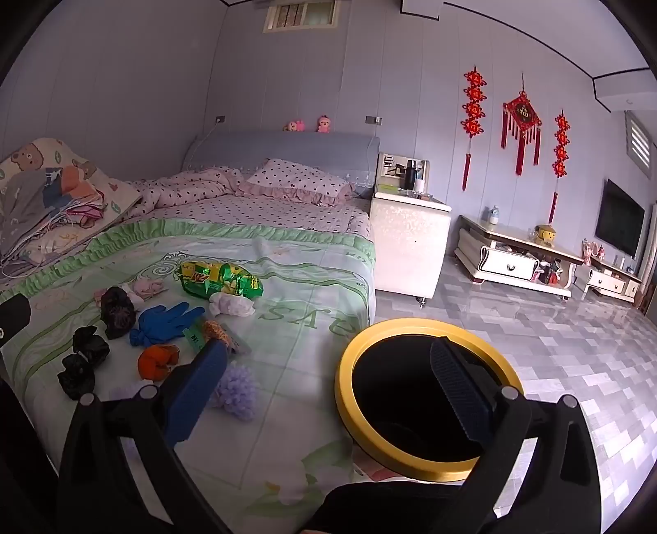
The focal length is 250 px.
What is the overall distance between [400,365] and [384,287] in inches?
45.56

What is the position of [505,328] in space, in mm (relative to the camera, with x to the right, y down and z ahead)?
(1086, 383, 1249)

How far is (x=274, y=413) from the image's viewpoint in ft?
0.790

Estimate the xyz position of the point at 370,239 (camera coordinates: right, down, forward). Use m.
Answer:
(0.165, -0.109, 1.009)

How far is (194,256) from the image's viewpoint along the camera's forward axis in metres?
0.656

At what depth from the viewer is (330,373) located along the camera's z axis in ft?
1.028

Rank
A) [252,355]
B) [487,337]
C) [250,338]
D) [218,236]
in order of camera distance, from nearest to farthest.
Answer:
[252,355] < [250,338] < [218,236] < [487,337]

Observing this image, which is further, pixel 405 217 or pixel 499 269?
pixel 499 269

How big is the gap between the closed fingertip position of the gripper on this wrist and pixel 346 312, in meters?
0.340

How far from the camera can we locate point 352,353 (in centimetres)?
31.8

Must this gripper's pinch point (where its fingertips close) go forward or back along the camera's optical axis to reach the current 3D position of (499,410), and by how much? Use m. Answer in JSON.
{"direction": "back", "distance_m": 0.074}

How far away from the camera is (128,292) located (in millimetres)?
354

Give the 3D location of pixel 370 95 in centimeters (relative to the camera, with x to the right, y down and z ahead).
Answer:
(39.7, -168.5, 204.3)

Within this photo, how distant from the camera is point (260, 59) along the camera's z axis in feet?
6.654

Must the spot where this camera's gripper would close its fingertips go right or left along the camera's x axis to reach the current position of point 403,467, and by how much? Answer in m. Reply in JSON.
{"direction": "right", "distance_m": 0.068}

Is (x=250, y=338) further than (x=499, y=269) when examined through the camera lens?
No

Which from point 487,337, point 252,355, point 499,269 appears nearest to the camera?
point 252,355

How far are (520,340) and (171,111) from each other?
3464 mm

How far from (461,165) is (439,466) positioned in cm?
259.8

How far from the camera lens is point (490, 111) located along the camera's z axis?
6.003 feet

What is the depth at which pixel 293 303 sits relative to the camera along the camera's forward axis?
0.463m

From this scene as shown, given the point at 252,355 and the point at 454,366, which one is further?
the point at 252,355

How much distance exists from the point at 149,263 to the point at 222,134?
7.612 ft

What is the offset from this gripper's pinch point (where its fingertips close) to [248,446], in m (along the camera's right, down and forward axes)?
(-0.082, 0.141, 0.064)

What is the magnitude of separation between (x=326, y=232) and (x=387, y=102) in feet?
6.338

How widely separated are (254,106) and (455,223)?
8.111 feet

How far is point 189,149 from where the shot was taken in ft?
7.423
